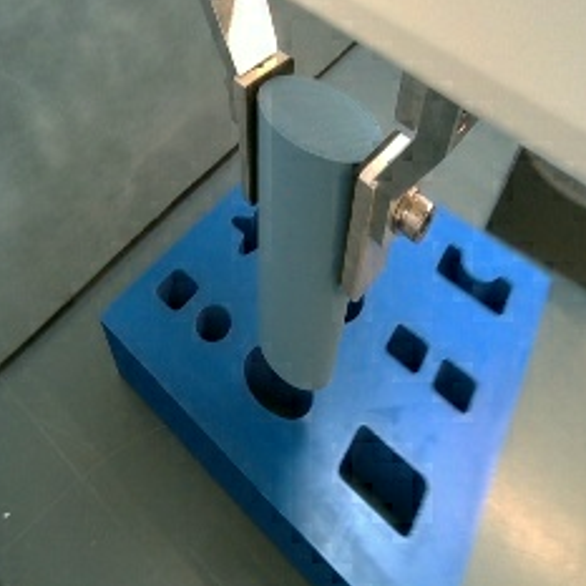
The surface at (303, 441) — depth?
21.3cm

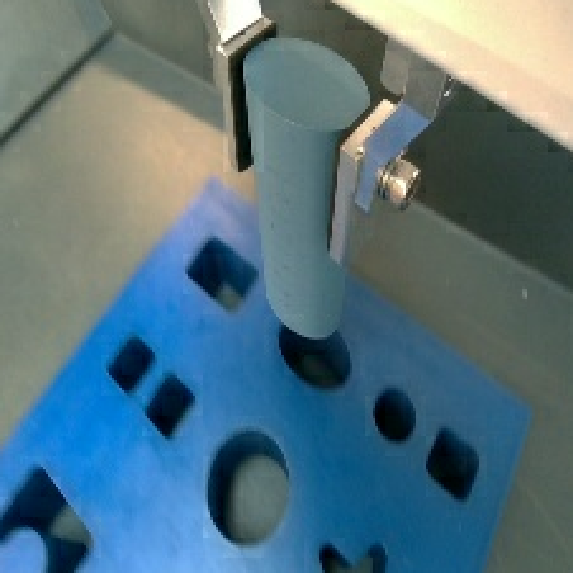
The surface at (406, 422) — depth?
22.5cm

